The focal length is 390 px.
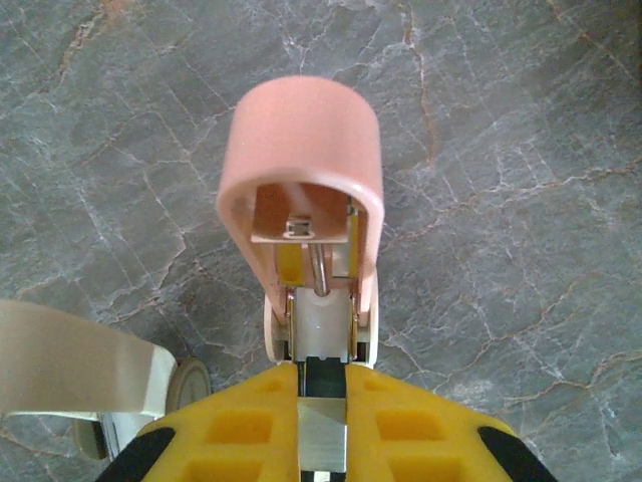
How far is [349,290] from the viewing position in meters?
0.09

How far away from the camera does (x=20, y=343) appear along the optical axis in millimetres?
58

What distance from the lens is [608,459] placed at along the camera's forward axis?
4.56 inches

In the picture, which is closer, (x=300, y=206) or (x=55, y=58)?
(x=300, y=206)

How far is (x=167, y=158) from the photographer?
116mm

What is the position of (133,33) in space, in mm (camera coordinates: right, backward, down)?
(-56, -114, -60)

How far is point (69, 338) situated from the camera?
0.215ft

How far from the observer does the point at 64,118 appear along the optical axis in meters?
0.12

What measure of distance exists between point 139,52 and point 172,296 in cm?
7.3

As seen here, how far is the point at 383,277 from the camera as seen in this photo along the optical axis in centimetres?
11.5

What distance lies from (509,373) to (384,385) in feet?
0.18

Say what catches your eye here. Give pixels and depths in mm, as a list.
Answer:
- staples (322, 442): 94 mm

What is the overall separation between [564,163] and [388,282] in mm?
60

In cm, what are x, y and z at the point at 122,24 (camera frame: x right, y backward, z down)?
(-5.9, -11.4, -6.2)

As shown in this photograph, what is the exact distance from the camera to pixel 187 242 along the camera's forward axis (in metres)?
0.12

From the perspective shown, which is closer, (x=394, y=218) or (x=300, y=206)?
(x=300, y=206)

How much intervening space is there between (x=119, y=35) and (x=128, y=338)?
0.291 feet

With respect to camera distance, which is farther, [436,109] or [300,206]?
[436,109]
